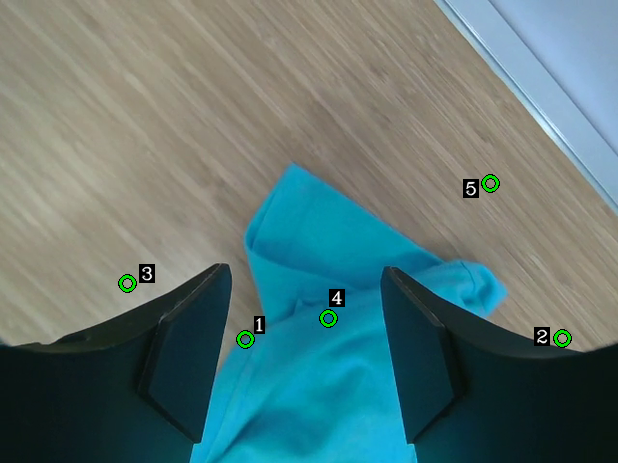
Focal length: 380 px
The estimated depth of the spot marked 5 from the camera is 22.0 cm.
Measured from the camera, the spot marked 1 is 20.5 cm away.
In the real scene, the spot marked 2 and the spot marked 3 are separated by 25.5 cm, point to point.
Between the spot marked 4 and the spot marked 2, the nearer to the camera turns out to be the spot marked 4.
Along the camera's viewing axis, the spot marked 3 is 20.2 cm out.
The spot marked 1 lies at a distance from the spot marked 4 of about 4.7 cm.
